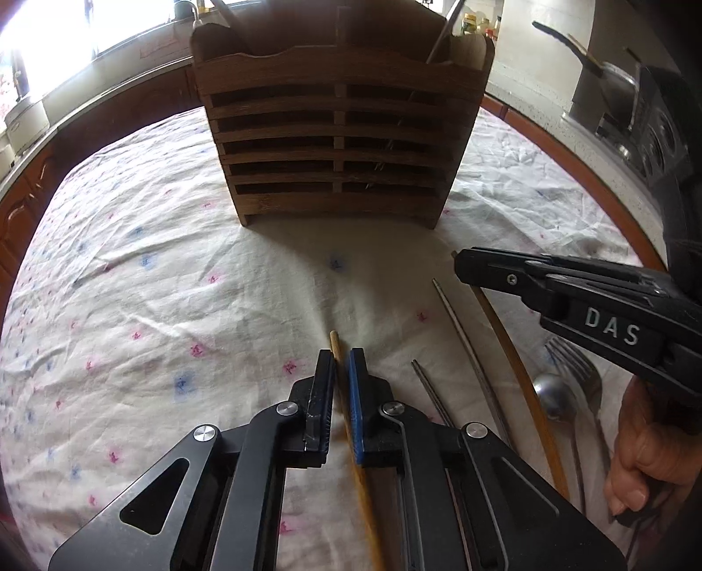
Query: When you look at this photo, can you tell me which of the two, the surface at x=280, y=379 or the surface at x=411, y=313, is positioned farther away from the camera that took it?
Result: surface at x=411, y=313
Query: Please report the distance between the lens and the surface at x=524, y=383. Measure in cm. Just the number.
Result: 12.3
Query: does the surface at x=361, y=428 sit closer to the lens than the surface at x=346, y=305 does
Return a boolean.
Result: True
Query: distance from camera to the surface at x=113, y=352? Measure in cm. Just the number.
Result: 12.2
Query: What distance separates the surface at x=402, y=399 from the camera? Measure in cm. Just the number.
Result: 12.1
Query: What is the true 3D distance from the surface at x=411, y=313 to the surface at x=113, y=352? Measure in cm. Just the number.
Result: 18.4
